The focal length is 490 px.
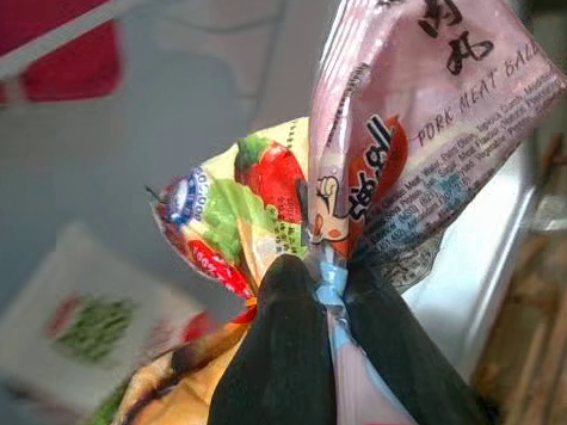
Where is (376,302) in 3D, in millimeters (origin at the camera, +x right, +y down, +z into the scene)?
(14, 14, 74)

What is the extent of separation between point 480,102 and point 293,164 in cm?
3.9

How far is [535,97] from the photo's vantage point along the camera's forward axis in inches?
3.46

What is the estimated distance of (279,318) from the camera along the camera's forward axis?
2.85 inches

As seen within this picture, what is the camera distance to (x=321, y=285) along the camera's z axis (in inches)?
3.22

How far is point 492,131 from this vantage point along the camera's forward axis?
0.289 ft

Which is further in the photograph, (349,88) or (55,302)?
(55,302)

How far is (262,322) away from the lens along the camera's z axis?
0.239 feet

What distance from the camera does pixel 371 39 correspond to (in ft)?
0.255

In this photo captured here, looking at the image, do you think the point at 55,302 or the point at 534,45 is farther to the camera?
the point at 55,302

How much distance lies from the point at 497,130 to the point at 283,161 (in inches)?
1.71

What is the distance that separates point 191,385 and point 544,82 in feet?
0.288

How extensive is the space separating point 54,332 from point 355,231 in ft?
0.815

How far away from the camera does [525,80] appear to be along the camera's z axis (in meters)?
0.087

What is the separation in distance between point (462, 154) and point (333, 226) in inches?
1.06

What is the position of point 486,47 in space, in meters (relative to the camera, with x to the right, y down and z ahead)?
(0.036, -0.029, 0.085)

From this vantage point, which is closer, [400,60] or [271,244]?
[400,60]

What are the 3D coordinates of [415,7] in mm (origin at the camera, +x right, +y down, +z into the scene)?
(21, -33, 79)

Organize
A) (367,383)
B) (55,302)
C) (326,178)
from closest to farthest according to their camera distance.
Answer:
(367,383) → (326,178) → (55,302)

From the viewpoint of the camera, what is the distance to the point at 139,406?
0.317 feet

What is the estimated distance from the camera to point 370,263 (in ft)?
0.295

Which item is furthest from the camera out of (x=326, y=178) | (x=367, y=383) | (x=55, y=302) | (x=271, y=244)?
(x=55, y=302)
